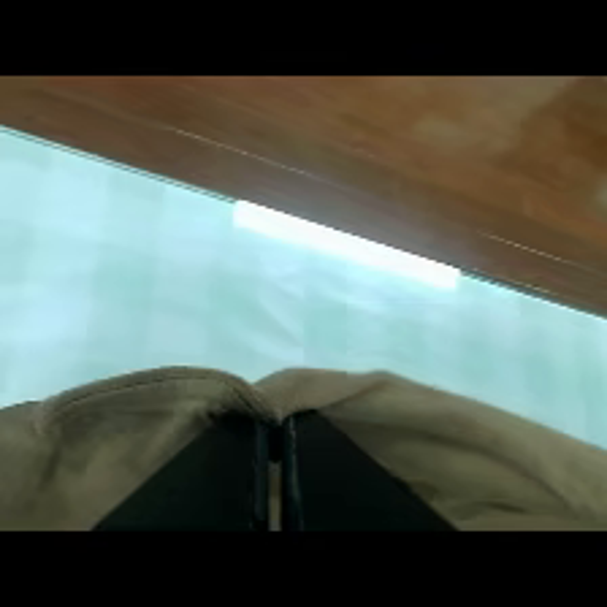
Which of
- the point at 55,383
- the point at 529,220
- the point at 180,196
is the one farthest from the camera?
the point at 529,220

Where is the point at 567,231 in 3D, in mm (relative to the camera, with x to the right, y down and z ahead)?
(251, -73, 573)

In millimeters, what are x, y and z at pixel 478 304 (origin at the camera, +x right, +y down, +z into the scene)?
(171, -8, 571)

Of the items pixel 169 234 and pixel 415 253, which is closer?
pixel 169 234

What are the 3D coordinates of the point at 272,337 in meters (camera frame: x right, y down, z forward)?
(-0.008, 0.016, 0.458)

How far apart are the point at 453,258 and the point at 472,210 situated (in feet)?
0.151

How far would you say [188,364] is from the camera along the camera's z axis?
16.55 inches

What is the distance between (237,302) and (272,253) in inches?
2.08

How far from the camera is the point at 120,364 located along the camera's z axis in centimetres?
39.8

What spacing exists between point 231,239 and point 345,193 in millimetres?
111

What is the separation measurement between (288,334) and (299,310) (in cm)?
2.2

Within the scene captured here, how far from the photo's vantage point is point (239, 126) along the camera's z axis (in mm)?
478

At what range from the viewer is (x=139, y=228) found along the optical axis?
43.6 centimetres

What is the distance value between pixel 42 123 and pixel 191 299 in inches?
5.88

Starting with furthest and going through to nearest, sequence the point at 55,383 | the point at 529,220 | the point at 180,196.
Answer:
the point at 529,220 → the point at 180,196 → the point at 55,383

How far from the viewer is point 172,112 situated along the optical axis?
0.463m

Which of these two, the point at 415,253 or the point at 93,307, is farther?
the point at 415,253

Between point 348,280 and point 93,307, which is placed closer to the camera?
point 93,307

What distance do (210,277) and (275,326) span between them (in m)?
0.058

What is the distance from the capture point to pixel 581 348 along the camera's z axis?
0.619 m

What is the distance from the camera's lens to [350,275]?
51.1 centimetres

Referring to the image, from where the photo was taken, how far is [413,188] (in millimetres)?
530

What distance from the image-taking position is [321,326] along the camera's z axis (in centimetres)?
48.2
